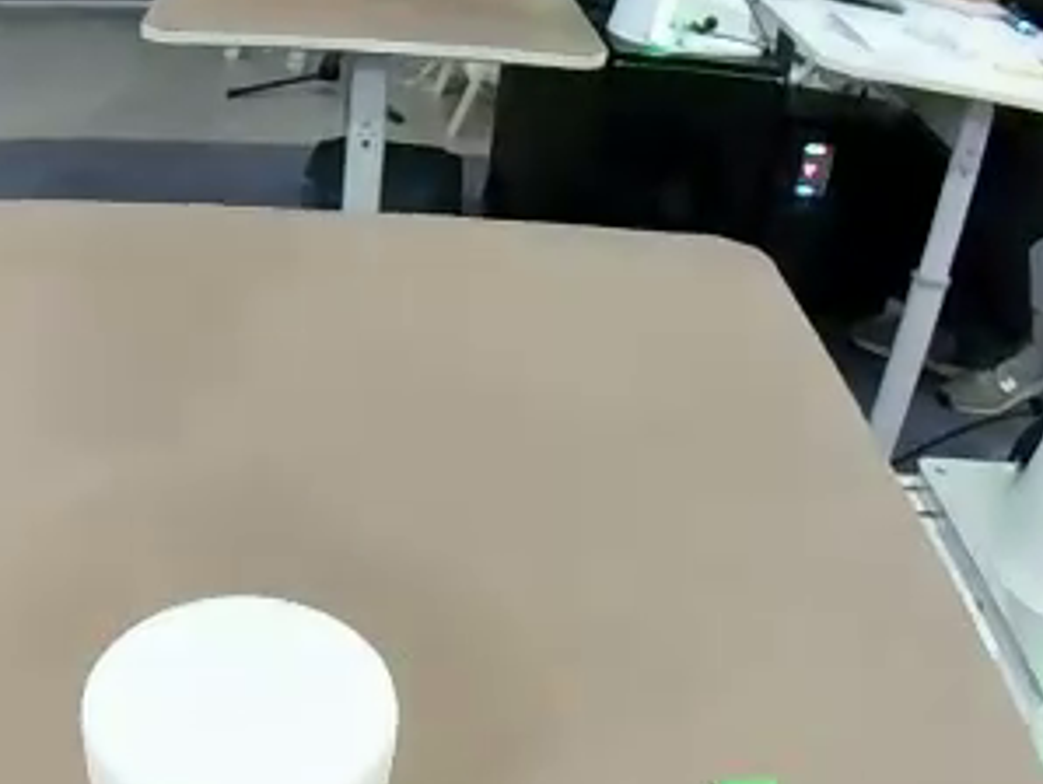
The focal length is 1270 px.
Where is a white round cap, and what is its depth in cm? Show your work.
Position in the image: (236, 708)
Edge pixels: (85, 728), (396, 712)
Apparent span = √((396 − 85)² + (728 − 712)²) = 311 px
Physical span ≈ 4.9 cm
Distance = focal length × physical span ÷ apparent span = 1270 × 4.9 ÷ 311 = 20.0 cm
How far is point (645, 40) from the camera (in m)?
1.61
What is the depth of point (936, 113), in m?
1.79
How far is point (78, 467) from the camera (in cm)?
54.9
